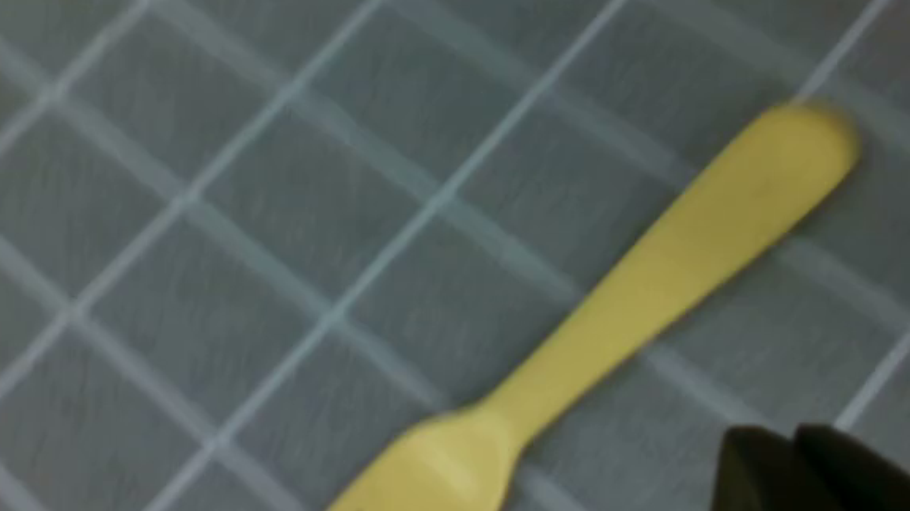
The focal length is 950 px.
**Could you tell me the width of the fork handle? Tell me briefly.**
Somewhere near 0.017 m.

**How long is it, the fork handle? Tell me briefly.**
Best guess, 0.097 m.

